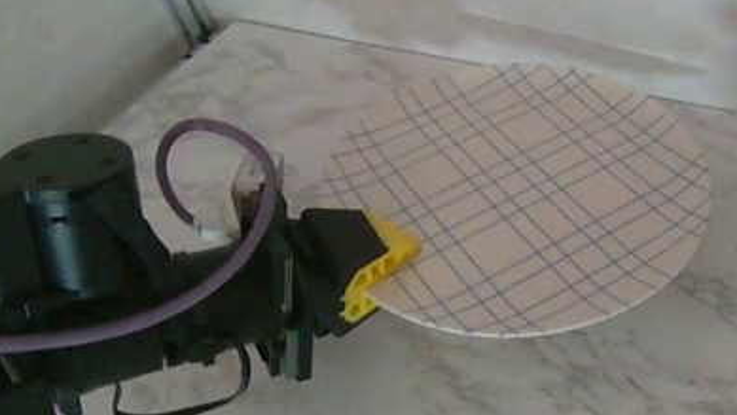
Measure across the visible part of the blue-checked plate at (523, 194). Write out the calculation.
Real size ≈ 21.4 cm
Opposite edges: (389, 210), (710, 188)
Apparent size = sqrt((710 - 389)^2 + (210 - 188)^2) = 322 px
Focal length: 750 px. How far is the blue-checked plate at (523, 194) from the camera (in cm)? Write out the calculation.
Depth = focal length * real size / apparent size = 750 * 21.4 / 322 = 49.8 cm
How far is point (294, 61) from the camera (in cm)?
74.7
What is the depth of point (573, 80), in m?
0.58
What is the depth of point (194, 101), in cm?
73.2
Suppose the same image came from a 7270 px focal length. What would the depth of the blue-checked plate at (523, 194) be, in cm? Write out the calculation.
Depth = focal length * real size / apparent size = 7270 * 21.4 / 322 = 483.2 cm
